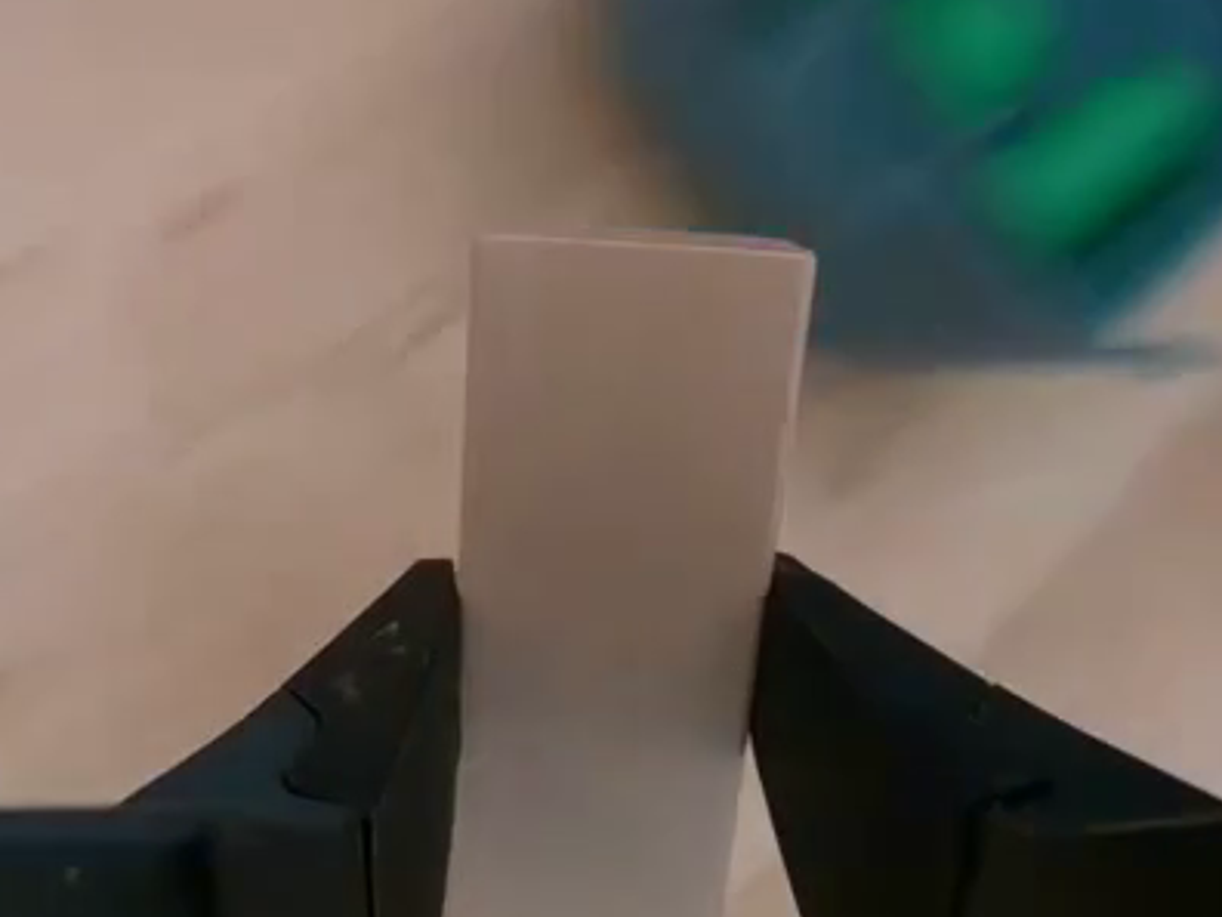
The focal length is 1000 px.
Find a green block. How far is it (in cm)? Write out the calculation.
Location: (1118, 143)
Edges: (1073, 106), (1143, 203)
Size in the image = √((1143 − 1073)² + (203 − 106)²) = 120 px
True size ≈ 2.6 cm
Depth = focal length × true size / size in the image = 1000 × 2.6 / 120 = 21.7 cm
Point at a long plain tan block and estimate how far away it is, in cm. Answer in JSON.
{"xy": [637, 328], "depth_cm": 8.8}
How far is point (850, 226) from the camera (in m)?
0.191
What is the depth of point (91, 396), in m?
0.176
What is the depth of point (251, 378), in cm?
18.4
